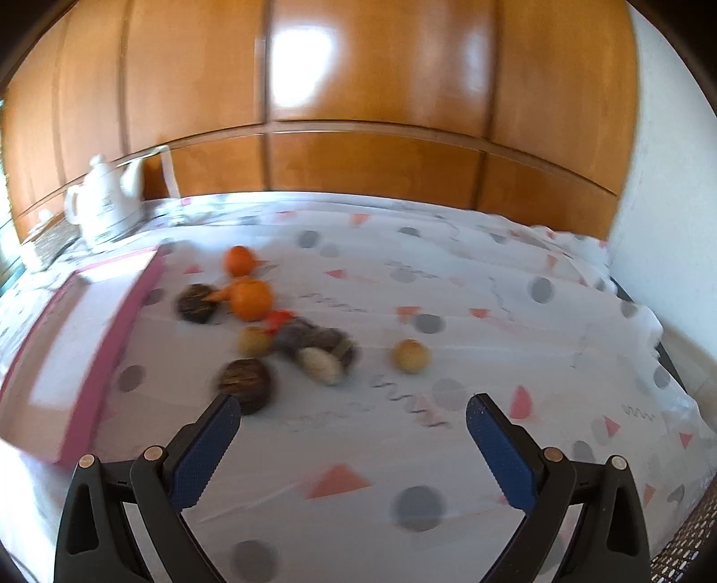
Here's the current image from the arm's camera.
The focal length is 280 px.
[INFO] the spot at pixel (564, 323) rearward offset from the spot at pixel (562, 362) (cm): 3.8
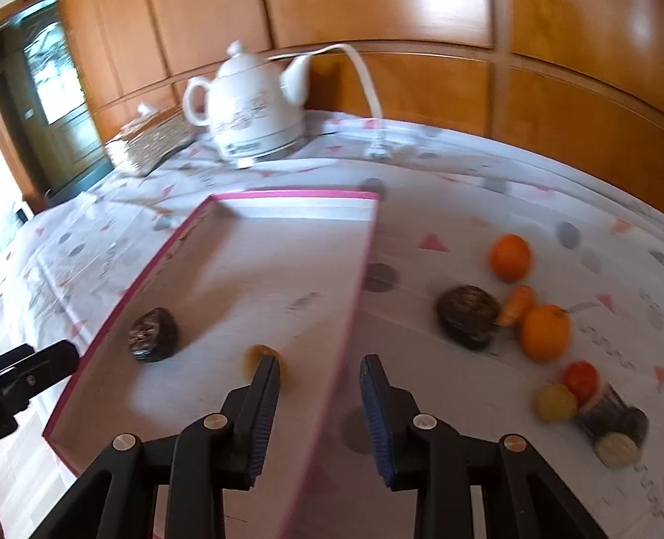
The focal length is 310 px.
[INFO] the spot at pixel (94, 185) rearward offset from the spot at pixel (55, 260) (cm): 22.4
